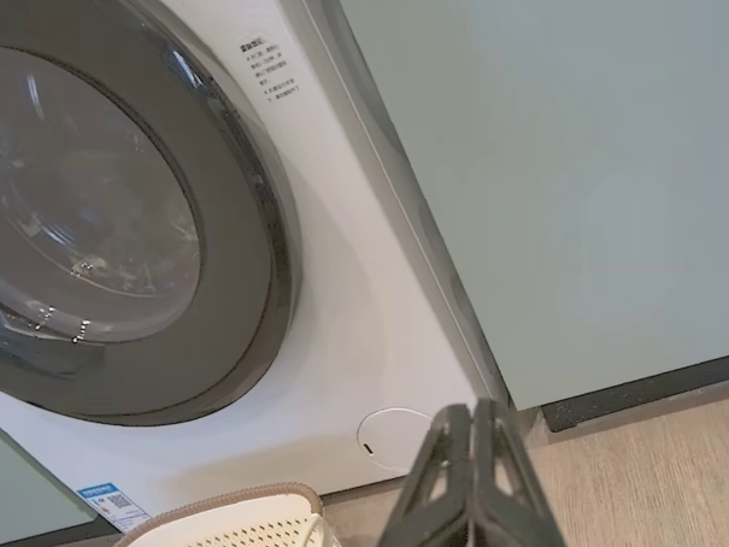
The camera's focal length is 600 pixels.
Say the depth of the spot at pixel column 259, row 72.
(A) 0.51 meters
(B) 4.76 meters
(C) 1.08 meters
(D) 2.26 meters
(A) 0.51 meters
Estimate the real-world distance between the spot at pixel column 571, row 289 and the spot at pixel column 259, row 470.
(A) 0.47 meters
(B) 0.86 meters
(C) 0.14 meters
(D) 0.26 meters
(A) 0.47 meters
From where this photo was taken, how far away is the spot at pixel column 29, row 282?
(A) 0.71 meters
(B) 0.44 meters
(A) 0.71 meters
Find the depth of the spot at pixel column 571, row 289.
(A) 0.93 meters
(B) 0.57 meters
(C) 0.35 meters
(B) 0.57 meters
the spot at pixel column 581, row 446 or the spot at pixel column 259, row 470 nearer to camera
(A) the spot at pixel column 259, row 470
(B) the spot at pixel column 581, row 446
(B) the spot at pixel column 581, row 446
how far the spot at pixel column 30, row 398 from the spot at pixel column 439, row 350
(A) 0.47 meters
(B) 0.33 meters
(A) 0.47 meters
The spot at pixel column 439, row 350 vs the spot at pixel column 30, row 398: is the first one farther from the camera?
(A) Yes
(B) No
(B) No
